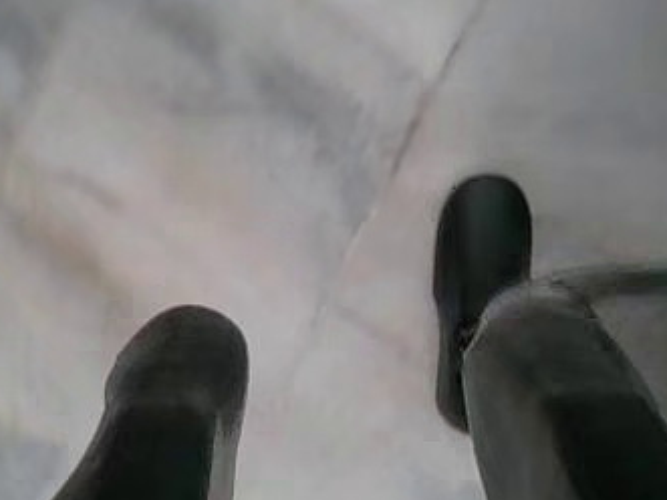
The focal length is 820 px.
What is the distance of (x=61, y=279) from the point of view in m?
0.608

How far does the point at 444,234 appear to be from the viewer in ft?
1.941

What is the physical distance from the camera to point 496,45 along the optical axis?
59.0 centimetres

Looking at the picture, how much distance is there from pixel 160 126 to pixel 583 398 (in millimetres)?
552

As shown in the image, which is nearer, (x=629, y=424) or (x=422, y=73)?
(x=629, y=424)

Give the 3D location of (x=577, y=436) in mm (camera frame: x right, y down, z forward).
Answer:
(21, 16, 71)

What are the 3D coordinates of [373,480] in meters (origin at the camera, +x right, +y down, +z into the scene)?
(0.031, 0.174, 0.606)

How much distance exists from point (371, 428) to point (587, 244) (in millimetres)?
205

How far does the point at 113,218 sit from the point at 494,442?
0.548m

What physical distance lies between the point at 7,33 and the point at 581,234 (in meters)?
0.436

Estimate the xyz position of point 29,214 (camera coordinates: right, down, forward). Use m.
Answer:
(-0.225, -0.026, 0.604)

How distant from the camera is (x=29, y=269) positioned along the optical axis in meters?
0.607

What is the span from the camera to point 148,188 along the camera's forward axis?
1.977ft

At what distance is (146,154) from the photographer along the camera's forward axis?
599 mm

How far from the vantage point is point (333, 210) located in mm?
601

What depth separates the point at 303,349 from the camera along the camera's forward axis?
605mm

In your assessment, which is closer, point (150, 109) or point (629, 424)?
point (629, 424)

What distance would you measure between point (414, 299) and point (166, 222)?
190mm

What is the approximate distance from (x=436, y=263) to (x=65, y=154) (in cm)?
28.1

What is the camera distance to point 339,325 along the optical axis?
60.4 centimetres

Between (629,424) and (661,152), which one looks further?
(661,152)
